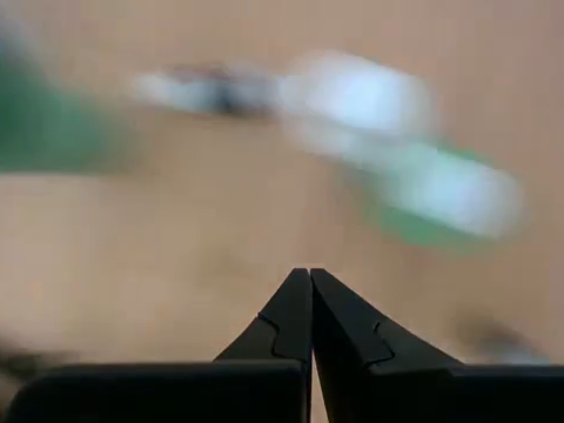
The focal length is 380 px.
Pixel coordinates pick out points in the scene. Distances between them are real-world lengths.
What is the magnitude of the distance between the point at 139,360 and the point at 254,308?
0.119 m

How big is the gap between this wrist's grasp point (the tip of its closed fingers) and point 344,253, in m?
0.208

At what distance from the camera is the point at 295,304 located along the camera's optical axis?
0.266 feet

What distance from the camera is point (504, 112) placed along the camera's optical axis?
0.295m

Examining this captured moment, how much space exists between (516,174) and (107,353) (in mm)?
379

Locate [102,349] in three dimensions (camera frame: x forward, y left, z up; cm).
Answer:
(34.5, 16.7, -12.8)

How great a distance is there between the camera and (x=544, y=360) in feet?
0.944

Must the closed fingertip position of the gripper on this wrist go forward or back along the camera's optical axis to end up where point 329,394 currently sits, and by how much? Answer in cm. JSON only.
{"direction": "back", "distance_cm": 2.6}

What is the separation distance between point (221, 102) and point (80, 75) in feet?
0.476

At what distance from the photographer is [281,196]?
32.2cm

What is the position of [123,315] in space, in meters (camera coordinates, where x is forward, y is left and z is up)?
(0.343, 0.145, -0.095)

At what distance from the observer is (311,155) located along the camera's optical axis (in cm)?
31.8

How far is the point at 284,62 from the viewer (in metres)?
0.322

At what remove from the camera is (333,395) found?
8.1cm

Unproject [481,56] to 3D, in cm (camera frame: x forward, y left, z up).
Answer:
(29.8, -15.4, 12.0)

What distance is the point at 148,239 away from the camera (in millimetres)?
340

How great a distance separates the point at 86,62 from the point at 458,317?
39.6 centimetres

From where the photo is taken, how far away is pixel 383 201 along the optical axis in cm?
30.8

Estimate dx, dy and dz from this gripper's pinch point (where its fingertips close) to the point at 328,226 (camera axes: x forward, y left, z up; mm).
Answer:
(206, -31, 8)

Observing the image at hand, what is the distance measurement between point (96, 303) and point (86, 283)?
2.1 cm

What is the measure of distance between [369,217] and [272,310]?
9.57 inches

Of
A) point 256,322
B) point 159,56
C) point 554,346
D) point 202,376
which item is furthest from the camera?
point 159,56

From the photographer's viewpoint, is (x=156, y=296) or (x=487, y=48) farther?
(x=156, y=296)

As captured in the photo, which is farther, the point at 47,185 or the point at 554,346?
the point at 47,185

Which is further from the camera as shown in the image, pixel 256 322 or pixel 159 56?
pixel 159 56

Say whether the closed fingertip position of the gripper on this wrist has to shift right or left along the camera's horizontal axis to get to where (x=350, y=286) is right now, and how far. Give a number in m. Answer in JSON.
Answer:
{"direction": "right", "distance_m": 0.049}

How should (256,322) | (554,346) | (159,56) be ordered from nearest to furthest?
(256,322) < (554,346) < (159,56)
